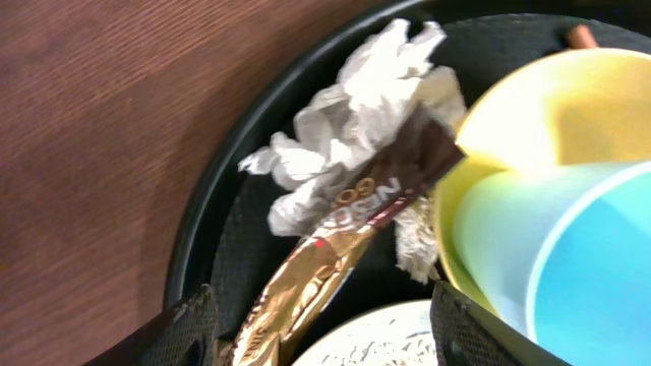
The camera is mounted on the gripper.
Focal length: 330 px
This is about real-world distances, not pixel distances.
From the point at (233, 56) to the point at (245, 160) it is 0.06 m.
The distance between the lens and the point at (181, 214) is 0.18 m.
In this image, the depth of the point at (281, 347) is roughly 0.16 m.
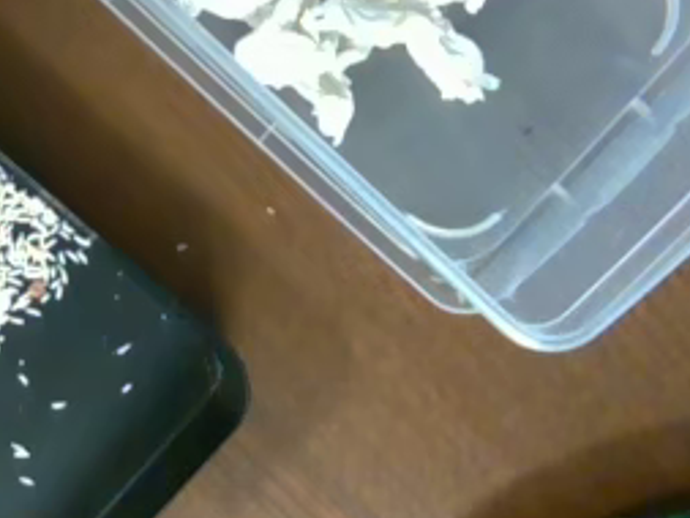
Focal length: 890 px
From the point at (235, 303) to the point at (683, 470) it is 0.20 m.
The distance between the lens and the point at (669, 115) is 0.39 m.
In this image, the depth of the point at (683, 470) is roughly 0.41 m.
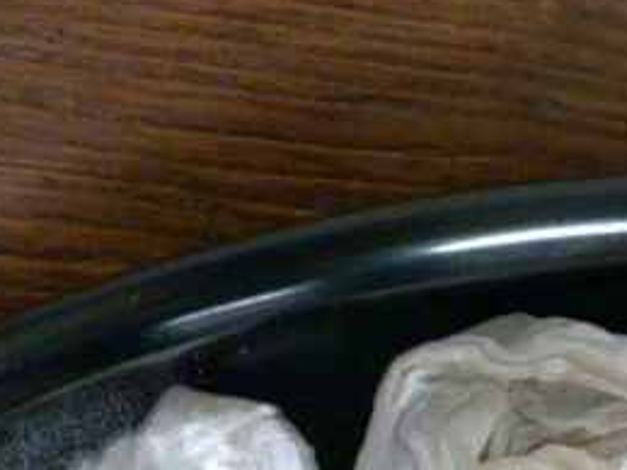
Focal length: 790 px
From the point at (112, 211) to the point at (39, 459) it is 0.03 m.
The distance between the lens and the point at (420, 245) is 0.08 m.
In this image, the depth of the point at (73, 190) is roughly 0.10 m.
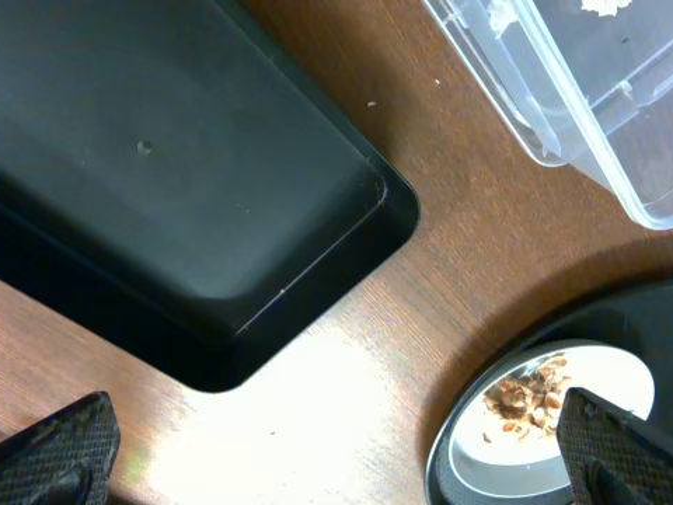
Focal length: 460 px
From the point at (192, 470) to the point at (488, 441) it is 0.26 m.
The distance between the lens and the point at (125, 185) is 0.27 m.
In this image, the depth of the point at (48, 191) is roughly 0.27 m.
